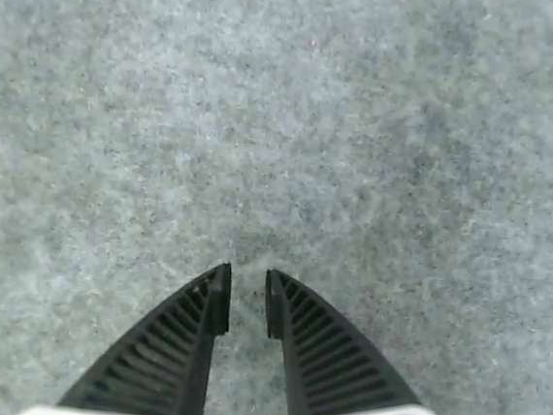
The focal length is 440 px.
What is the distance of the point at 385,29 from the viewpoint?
0.517ft

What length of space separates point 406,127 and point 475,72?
0.033 metres

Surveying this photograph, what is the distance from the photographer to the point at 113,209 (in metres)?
0.145

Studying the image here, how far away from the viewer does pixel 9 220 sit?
0.469 ft

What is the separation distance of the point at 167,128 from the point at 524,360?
142 millimetres

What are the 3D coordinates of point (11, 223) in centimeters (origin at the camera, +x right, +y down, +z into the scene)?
(-8.6, 0.5, 14.3)

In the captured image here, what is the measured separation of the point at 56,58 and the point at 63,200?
4.9 centimetres

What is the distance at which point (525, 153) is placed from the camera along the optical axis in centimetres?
15.3

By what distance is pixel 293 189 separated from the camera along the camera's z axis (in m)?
0.148

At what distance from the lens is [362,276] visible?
0.475ft

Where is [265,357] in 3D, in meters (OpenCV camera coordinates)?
(-0.004, 0.048, 0.140)

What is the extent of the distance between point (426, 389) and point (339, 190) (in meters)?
0.070

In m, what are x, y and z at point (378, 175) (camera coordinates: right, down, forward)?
(0.035, -0.011, 0.150)

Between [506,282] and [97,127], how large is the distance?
5.79 inches

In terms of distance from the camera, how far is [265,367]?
0.140 meters

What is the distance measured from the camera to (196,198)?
14.6 cm

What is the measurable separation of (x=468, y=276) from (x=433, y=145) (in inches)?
1.81

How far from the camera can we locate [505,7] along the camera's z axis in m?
0.161
